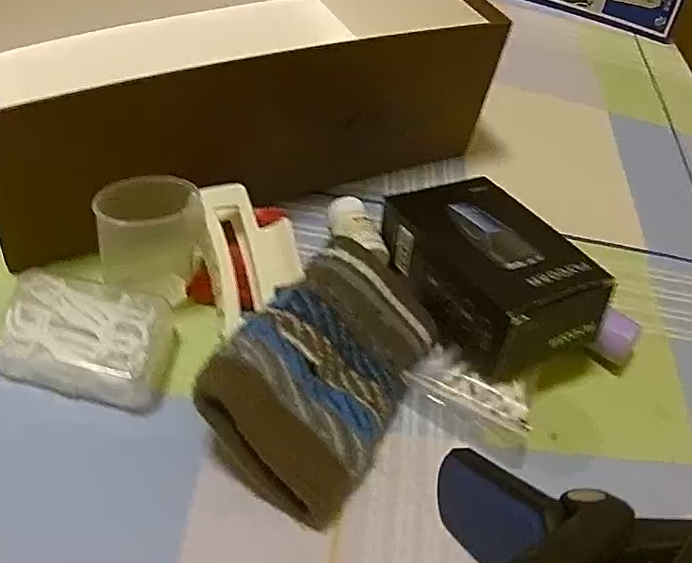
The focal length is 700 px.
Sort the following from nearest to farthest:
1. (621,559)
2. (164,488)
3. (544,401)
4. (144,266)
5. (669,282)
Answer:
(621,559), (164,488), (144,266), (544,401), (669,282)

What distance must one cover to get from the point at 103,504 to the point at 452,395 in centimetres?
18.5

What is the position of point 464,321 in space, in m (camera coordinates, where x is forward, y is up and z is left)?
(0.370, -0.021, -0.064)

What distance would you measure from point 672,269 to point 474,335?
227 millimetres

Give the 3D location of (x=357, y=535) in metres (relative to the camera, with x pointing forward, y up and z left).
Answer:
(0.322, -0.121, -0.009)

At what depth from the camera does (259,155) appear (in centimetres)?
41.3

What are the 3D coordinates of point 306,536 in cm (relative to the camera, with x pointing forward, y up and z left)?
(31.6, -12.0, 1.5)

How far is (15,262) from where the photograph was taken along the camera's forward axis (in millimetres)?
373

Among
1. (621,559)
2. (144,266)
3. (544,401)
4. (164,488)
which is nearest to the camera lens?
(621,559)

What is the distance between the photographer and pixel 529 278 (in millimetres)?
359

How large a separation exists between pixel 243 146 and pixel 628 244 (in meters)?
0.297

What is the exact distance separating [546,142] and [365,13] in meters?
0.190

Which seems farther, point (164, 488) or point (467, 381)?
point (467, 381)

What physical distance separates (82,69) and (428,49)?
0.909ft

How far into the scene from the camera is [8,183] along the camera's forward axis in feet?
1.075

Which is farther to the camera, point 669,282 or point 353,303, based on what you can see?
point 669,282

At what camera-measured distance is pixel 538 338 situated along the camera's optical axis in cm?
35.6

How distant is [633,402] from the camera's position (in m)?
0.407

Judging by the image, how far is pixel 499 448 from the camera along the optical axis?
369mm

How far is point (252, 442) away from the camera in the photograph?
0.297 meters

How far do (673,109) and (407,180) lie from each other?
34.4 centimetres

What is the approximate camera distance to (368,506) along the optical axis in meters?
0.333

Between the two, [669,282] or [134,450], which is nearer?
[134,450]
